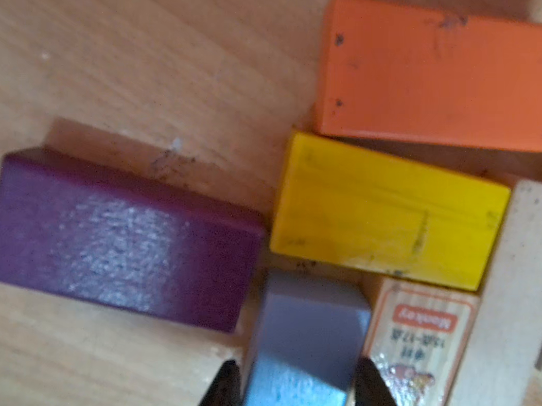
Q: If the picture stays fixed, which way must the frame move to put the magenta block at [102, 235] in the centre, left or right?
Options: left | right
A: left
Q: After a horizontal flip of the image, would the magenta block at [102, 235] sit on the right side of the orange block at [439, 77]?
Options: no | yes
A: yes
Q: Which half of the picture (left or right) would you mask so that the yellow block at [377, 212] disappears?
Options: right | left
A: right
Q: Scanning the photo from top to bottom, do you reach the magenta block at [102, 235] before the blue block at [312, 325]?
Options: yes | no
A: yes
